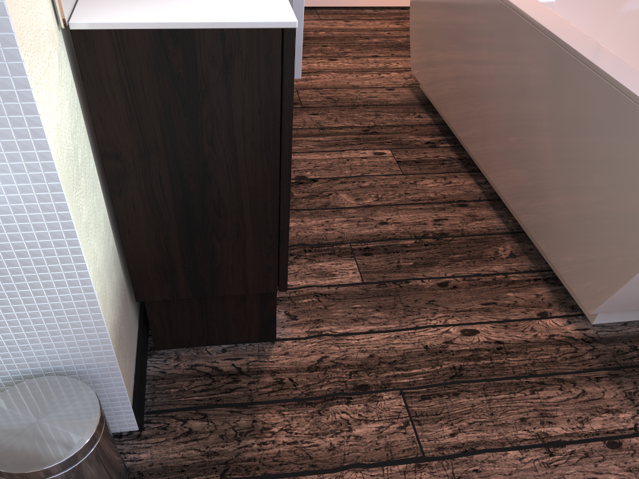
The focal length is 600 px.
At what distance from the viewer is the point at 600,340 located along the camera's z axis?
169 centimetres

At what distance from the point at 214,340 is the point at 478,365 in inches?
27.9

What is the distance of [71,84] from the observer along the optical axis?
3.30ft

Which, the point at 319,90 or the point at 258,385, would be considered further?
the point at 319,90

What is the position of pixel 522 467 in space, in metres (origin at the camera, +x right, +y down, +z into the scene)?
(0.47, 0.53, 1.37)

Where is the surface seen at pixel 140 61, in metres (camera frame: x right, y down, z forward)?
(-0.30, -0.30, 1.03)

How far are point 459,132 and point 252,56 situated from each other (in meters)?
1.53

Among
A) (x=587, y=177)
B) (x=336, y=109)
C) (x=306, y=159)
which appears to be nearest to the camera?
(x=587, y=177)

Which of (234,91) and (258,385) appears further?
(258,385)

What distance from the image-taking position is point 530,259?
1970 mm

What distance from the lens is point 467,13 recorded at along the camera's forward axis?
223cm

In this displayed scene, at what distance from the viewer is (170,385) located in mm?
1489

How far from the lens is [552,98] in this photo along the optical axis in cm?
170

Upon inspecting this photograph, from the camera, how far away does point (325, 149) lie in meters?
2.49

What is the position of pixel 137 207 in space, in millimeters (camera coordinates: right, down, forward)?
(-373, -65, 1224)

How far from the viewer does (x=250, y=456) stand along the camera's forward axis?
1352mm

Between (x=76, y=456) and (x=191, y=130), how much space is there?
618 mm

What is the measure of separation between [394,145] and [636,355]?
1272 mm

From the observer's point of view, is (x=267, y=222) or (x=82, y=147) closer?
(x=82, y=147)

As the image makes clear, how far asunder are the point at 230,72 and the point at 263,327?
740 millimetres

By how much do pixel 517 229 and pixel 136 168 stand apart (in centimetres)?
141

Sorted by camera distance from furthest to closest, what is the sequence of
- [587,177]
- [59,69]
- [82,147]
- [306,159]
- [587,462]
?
[306,159], [587,177], [587,462], [82,147], [59,69]

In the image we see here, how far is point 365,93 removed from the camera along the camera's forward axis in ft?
9.72
